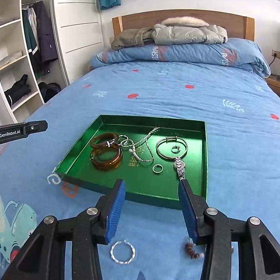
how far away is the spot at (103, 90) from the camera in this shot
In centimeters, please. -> 69.5cm
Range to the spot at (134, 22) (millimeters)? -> 1306mm
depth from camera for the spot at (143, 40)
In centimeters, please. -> 104.0cm
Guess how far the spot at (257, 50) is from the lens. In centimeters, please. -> 78.6cm
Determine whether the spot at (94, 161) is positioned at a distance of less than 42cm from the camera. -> Yes
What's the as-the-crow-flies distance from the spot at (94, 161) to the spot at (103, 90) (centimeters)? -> 48.5cm
